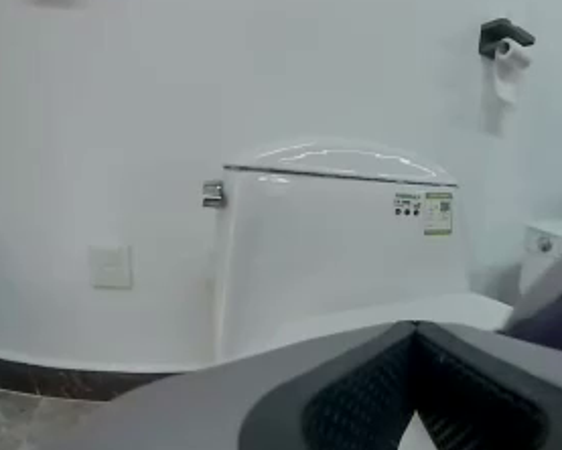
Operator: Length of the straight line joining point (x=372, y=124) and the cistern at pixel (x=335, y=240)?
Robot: Roughly 41.2 cm.
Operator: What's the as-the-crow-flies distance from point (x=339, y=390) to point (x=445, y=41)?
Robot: Roughly 89.6 cm.
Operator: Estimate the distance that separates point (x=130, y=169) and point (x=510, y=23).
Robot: Roughly 102.5 cm.
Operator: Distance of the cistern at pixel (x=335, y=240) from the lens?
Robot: Roughly 41.4 cm.
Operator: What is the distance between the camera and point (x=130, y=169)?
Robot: Roughly 66.5 cm.
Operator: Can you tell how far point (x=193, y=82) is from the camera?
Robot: Roughly 63.6 cm.
